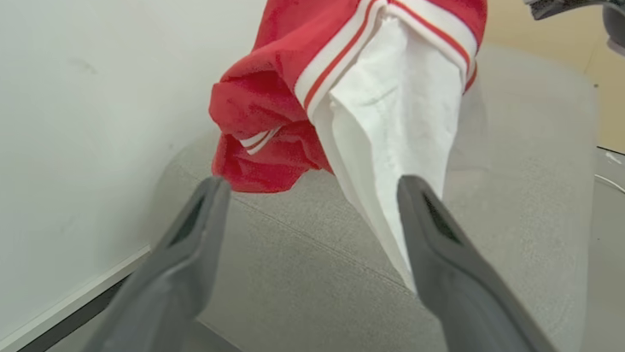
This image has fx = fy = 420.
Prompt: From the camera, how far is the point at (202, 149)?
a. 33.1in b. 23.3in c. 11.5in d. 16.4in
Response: b

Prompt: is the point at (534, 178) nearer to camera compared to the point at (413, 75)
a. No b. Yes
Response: a

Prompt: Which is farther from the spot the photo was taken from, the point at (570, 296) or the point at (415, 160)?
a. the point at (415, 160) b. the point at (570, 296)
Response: b

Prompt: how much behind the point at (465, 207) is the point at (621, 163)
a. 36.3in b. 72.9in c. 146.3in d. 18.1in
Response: a

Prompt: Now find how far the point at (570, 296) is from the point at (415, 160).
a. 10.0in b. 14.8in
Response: b

